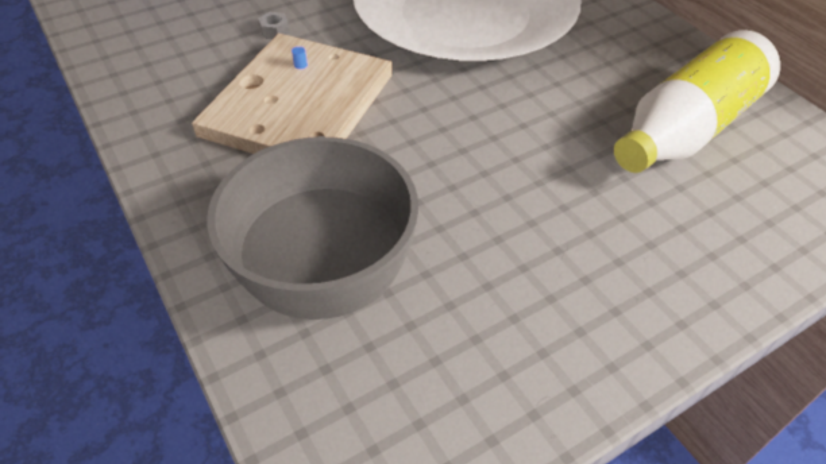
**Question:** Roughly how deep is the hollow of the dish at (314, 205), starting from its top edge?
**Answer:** About 4.0 centimetres.

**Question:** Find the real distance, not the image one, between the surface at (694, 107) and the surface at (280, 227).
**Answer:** About 32.1 centimetres.

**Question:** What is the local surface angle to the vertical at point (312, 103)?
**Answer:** About 90 degrees.

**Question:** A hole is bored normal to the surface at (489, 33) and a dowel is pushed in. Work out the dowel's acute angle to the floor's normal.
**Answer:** About 0 degrees.

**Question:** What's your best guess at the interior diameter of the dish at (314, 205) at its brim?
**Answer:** About 12.8 centimetres.

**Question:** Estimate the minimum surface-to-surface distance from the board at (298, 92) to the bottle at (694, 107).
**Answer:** About 21.2 centimetres.

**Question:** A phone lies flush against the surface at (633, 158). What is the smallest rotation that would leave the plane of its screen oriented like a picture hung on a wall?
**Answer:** About 0 degrees.

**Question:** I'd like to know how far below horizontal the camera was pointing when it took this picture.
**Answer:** About 49 degrees.

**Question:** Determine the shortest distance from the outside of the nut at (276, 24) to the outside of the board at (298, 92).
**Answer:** About 1.1 centimetres.

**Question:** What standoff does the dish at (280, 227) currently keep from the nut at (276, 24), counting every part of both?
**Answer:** About 20.6 centimetres.

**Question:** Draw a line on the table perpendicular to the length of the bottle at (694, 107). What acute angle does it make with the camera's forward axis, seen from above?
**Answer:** About 43 degrees.

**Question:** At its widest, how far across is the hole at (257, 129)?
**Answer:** About 1.3 centimetres.

